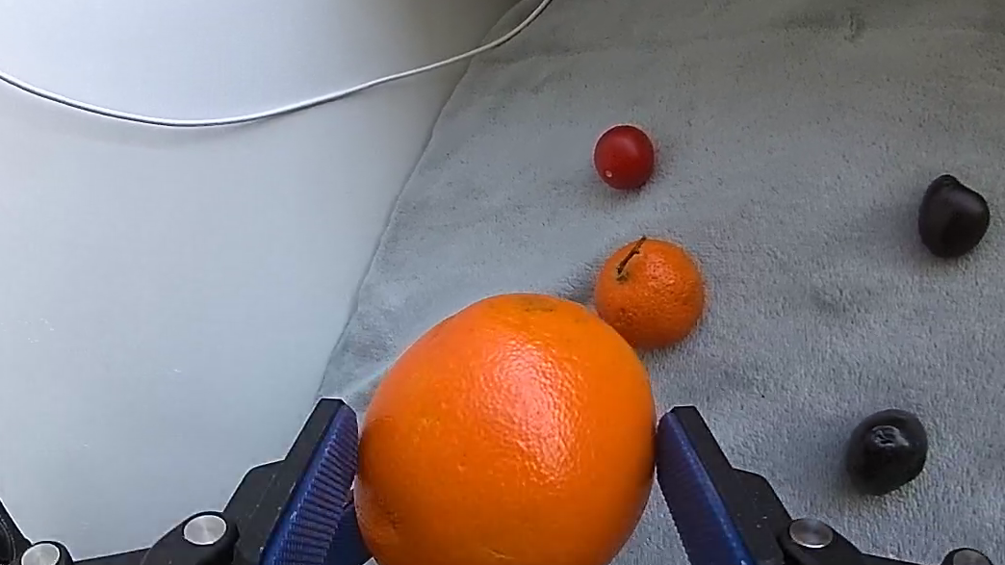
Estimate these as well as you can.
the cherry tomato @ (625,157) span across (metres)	0.026
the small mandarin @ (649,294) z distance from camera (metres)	0.182
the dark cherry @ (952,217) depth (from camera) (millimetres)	132
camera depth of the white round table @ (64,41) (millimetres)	207
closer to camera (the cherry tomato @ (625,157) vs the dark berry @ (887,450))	dark berry
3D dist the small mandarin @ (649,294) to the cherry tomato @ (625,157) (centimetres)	6.7
